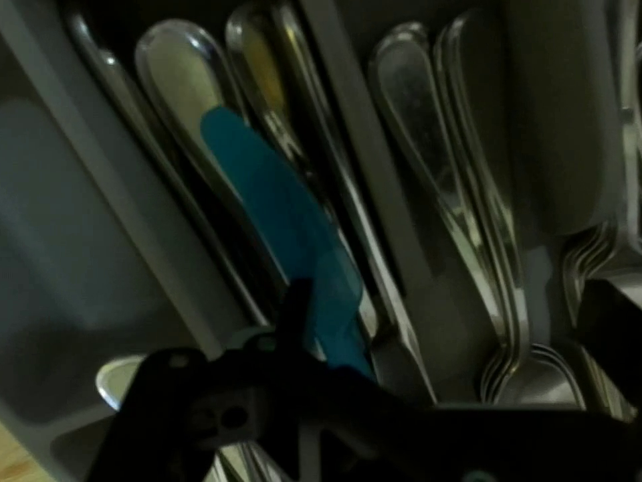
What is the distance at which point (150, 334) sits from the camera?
7.06 inches

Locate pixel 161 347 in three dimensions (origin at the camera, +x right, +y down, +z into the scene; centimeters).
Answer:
(-5.5, 3.7, 17.5)

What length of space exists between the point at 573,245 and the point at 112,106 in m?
0.162

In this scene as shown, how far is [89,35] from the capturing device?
0.401 ft

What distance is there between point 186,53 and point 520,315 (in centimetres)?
13.9

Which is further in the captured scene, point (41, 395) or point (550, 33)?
point (41, 395)

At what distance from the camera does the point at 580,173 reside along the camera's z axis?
14.4cm

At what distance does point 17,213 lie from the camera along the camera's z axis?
169 millimetres

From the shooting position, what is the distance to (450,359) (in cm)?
20.2

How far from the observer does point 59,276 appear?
17.8 centimetres

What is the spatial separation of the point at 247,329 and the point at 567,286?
4.89 inches

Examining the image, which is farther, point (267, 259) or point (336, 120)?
point (267, 259)

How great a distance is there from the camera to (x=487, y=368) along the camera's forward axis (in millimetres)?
199

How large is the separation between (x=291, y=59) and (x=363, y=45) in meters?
0.039

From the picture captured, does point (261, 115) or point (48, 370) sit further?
point (48, 370)

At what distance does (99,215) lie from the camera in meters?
0.171

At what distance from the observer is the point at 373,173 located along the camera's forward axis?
5.16 inches

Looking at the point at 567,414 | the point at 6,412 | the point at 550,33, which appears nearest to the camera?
the point at 567,414

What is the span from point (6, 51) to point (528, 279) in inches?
7.56

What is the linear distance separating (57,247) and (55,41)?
3.16 inches

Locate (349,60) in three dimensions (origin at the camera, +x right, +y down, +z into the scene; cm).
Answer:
(0.7, -4.3, 11.8)

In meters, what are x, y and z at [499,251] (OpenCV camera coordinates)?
(0.064, 0.004, 0.170)

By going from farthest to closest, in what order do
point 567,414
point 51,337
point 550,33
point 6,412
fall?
1. point 51,337
2. point 6,412
3. point 550,33
4. point 567,414
